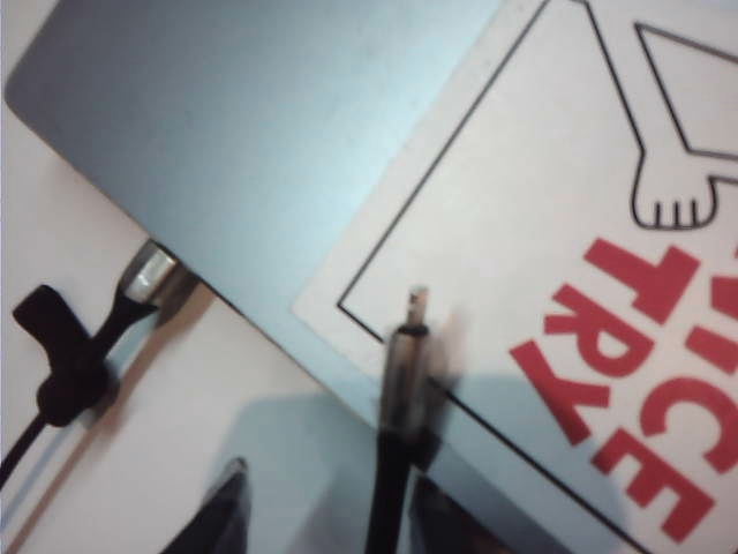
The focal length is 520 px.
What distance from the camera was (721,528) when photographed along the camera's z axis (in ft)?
0.251

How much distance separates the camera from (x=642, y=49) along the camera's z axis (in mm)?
96

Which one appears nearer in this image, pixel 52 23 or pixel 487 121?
pixel 487 121

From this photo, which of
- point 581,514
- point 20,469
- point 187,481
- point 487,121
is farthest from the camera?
point 20,469

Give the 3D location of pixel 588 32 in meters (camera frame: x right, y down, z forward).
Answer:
(0.040, -0.047, 0.101)

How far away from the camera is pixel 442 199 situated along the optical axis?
10.4 centimetres

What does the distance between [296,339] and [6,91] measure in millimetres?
135

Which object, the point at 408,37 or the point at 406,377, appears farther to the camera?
the point at 408,37

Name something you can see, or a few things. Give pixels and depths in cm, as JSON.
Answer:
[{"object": "silvery connector", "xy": [150, 270], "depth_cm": 13.5}]

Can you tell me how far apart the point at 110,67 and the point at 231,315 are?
0.258ft

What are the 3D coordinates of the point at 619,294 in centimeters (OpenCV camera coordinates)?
(4.0, 0.3, 8.8)

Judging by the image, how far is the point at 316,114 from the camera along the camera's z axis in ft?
0.391

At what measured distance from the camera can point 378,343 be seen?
102 millimetres

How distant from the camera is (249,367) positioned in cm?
13.5

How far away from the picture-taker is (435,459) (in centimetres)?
9.3

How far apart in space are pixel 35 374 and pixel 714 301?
7.02 inches

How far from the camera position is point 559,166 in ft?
0.317

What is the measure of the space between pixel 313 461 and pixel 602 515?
0.065 m
